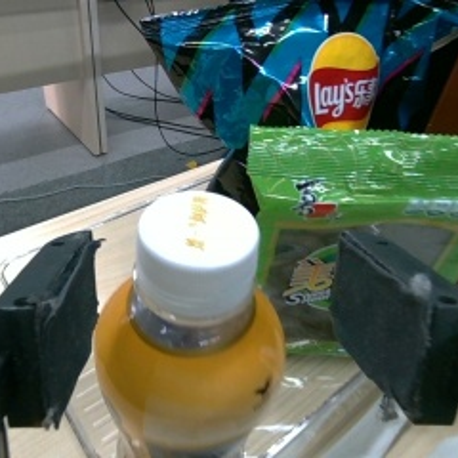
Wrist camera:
Pushing the green snack bag at pixel (x=426, y=187) to the bottle at pixel (x=187, y=334) moves it, in depth from the camera, closer
the depth move for the green snack bag at pixel (x=426, y=187) to reach the white cap at pixel (x=199, y=229), relative to the camera, is closer
direction to move the green snack bag at pixel (x=426, y=187) to reach the white cap at pixel (x=199, y=229), left or right: left
If the robot picked up the green snack bag at pixel (x=426, y=187), it would carry it to the bottle at pixel (x=187, y=334) by moving it to the left in the frame.
The way the white cap at pixel (x=199, y=229) must go, vertically in the frame, to land at the bottle at pixel (x=187, y=334) is down.
Toward the bottle at pixel (x=187, y=334), the green snack bag at pixel (x=426, y=187) must move in the image in this vertical direction: down.
